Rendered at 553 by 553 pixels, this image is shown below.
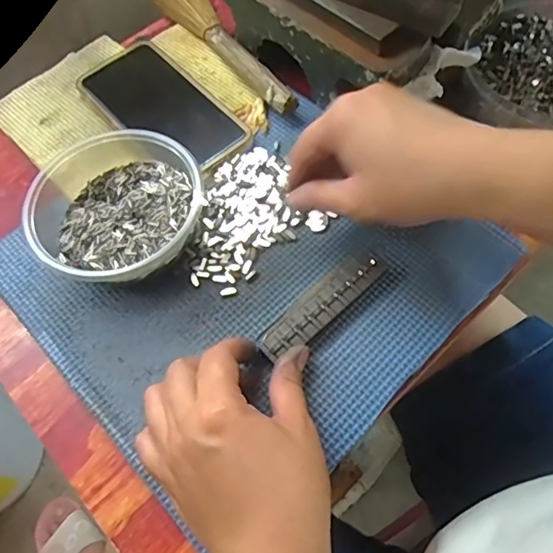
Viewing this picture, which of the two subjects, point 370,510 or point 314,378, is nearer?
point 314,378

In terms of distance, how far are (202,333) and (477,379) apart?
10.10 inches

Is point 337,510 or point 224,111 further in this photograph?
point 337,510

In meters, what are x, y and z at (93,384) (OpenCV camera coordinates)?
(-0.115, 0.068, 0.329)

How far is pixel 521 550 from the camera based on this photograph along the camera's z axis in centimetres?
29.0

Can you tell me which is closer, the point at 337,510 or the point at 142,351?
the point at 142,351

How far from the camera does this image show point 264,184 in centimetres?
38.5

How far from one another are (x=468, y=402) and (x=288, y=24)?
34.4cm

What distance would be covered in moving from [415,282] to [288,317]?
0.089 meters

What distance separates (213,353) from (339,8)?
0.250m

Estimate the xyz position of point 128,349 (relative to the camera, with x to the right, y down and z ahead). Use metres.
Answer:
(-0.095, 0.047, 0.338)

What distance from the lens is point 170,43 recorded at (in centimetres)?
47.6

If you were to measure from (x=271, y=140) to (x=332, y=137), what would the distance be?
0.469 ft

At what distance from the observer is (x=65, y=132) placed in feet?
1.422

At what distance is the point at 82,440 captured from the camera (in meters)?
0.320

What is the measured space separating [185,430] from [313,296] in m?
0.120

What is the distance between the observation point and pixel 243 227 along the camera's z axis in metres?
0.371

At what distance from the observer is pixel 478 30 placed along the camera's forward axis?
377mm

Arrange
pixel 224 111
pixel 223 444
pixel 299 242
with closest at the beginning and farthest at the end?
1. pixel 223 444
2. pixel 299 242
3. pixel 224 111

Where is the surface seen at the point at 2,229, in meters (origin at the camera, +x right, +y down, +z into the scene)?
(-0.214, -0.037, 0.410)

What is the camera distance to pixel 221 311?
34.3cm

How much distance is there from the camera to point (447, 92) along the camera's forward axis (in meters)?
0.394

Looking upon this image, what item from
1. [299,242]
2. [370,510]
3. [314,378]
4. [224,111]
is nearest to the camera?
[314,378]
